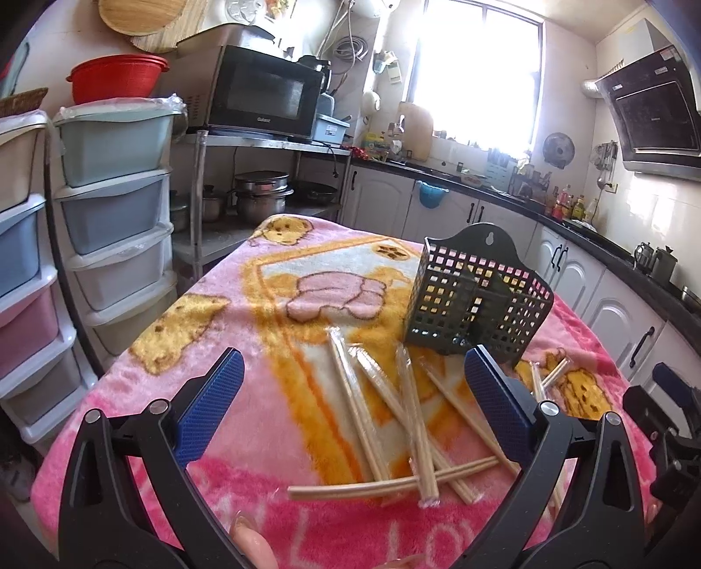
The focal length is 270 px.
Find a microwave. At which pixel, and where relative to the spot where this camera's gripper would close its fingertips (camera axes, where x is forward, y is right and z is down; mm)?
(263,96), offset (524, -261, -588)

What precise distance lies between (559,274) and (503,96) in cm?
163.9

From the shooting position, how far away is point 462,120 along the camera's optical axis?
1790mm

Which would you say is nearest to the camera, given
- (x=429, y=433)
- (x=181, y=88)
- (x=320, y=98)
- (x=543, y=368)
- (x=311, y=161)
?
(x=429, y=433)

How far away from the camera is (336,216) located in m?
1.746

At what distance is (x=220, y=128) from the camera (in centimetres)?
61.0

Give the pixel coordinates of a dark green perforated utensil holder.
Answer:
(478, 302)

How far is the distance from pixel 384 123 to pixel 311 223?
5.546 feet

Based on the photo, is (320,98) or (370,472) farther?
(320,98)

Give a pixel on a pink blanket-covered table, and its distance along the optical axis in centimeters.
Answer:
(263, 307), 33.0 centimeters

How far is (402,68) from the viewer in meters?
1.687

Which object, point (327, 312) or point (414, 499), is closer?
point (414, 499)

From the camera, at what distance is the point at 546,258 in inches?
45.63

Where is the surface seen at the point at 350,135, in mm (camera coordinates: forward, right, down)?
(1764, 4, -1045)

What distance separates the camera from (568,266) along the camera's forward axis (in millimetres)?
925

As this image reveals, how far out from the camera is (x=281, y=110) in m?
0.724

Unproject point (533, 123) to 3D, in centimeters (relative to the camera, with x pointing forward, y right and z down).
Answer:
(157.3, 152.8, -129.7)

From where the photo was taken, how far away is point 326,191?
5.015 feet

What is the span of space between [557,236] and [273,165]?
1.639 metres

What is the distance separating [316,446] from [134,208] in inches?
25.40
